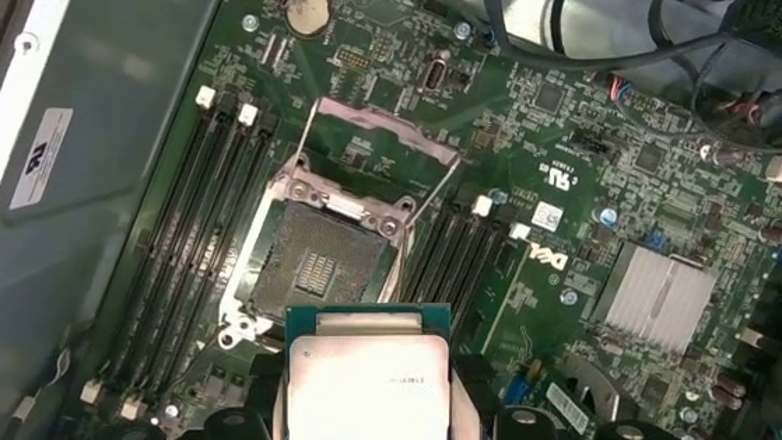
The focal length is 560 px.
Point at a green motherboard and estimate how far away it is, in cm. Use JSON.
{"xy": [539, 195], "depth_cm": 27.3}
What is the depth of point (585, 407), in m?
0.23
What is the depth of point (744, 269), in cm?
27.7
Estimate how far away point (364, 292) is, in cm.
27.4
